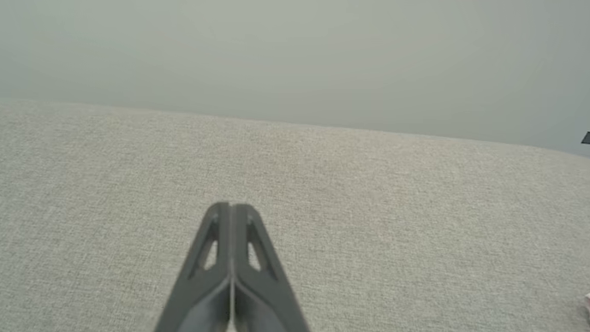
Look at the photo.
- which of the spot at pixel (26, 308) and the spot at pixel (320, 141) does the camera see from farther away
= spot at pixel (320, 141)
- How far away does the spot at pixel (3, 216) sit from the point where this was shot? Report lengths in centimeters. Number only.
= 27.6
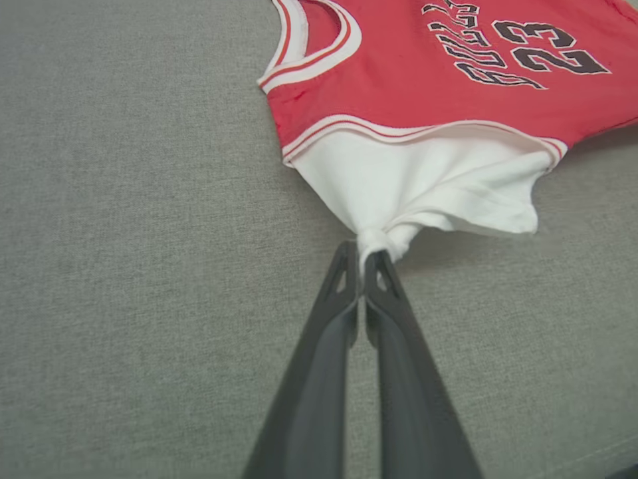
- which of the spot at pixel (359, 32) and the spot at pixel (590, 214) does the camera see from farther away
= spot at pixel (359, 32)
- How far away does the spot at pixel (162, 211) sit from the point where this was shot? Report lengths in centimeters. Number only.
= 19.1
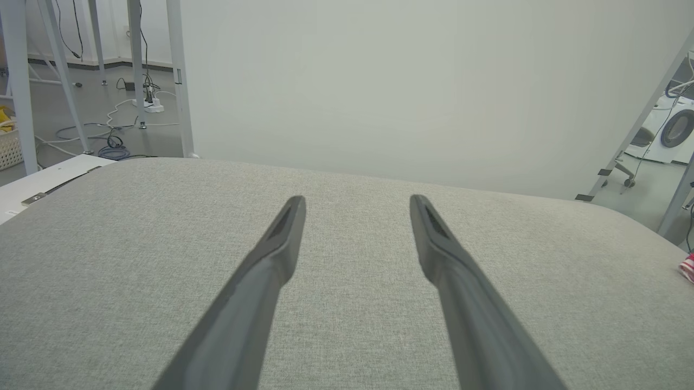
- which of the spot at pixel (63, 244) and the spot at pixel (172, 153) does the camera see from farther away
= spot at pixel (172, 153)
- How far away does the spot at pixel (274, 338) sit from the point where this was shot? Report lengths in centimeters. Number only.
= 20.7
